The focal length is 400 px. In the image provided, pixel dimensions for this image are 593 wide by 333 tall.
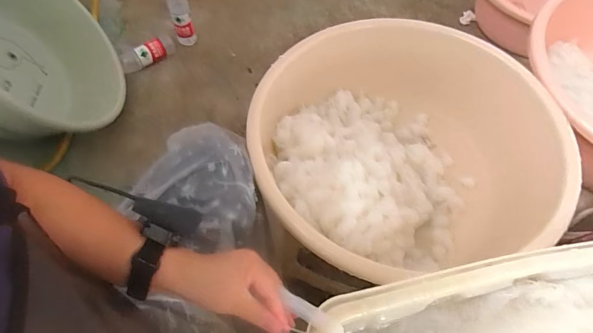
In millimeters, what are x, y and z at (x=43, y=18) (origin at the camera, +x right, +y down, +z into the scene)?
(-674, -393, 1030)

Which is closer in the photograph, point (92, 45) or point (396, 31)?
point (396, 31)

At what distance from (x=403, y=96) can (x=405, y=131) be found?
6.7 cm

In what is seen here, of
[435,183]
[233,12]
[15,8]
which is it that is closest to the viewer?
[435,183]

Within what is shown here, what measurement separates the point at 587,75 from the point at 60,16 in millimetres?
1225

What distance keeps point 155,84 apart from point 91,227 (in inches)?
33.61

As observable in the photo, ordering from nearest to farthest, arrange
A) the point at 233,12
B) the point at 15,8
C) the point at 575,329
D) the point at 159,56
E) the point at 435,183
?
the point at 575,329 → the point at 435,183 → the point at 15,8 → the point at 159,56 → the point at 233,12

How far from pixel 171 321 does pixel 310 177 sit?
26.2 centimetres

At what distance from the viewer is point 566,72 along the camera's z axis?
0.79 metres

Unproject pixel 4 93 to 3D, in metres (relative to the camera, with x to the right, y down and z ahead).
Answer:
(-0.597, -0.149, 0.784)

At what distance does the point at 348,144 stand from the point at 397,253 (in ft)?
0.60

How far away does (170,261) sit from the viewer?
0.40 metres

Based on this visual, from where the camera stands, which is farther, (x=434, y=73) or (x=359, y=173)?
(x=434, y=73)

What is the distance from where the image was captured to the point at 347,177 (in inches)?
21.31

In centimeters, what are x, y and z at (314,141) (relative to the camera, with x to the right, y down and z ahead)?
(2.9, -4.0, 65.9)

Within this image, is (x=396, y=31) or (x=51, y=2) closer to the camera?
(x=396, y=31)

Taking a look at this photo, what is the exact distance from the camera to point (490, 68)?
2.226 ft

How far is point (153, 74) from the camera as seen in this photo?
3.899 feet

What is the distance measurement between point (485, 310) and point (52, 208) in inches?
19.93

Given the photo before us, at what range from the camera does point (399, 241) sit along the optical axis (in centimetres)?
58.1

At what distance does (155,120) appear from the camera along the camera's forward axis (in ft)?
3.66

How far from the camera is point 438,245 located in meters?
0.67

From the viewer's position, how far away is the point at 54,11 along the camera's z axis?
1030 mm
